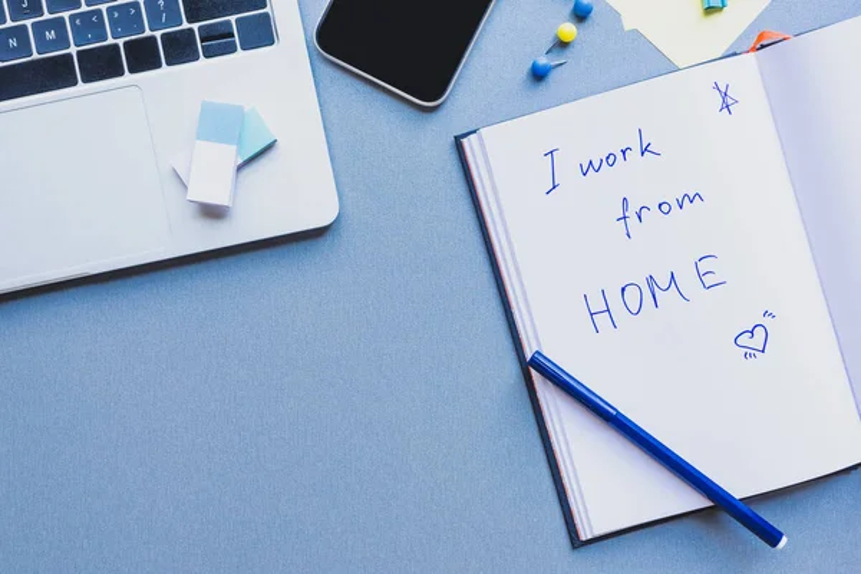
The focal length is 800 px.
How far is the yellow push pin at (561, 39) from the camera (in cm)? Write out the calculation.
Edge pixels: (566, 21), (550, 53)
True size across the view ≈ 2.2 cm
Size in the image = √((566 − 550)² + (53 − 21)²) = 36 px
Distance from the camera = focal length × true size ÷ size in the image = 800 × 2.2 ÷ 36 = 48.9 cm
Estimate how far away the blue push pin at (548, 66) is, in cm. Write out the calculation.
Edge pixels: (536, 80), (564, 59)
True size across the view ≈ 2.1 cm
Size in the image = √((564 − 536)² + (80 − 59)²) = 35 px
Distance from the camera = focal length × true size ÷ size in the image = 800 × 2.1 ÷ 35 = 48.0 cm
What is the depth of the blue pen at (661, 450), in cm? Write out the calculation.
Edge pixels: (530, 356), (784, 545)
True size across the view ≈ 19.0 cm
Size in the image = √((784 − 530)² + (545 − 356)²) = 317 px
Distance from the camera = focal length × true size ÷ size in the image = 800 × 19.0 ÷ 317 = 47.9 cm
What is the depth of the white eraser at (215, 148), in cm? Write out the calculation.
Edge pixels: (222, 102), (208, 205)
True size across the view ≈ 6.0 cm
Size in the image = √((222 − 208)² + (205 − 102)²) = 104 px
Distance from the camera = focal length × true size ÷ size in the image = 800 × 6.0 ÷ 104 = 46.2 cm
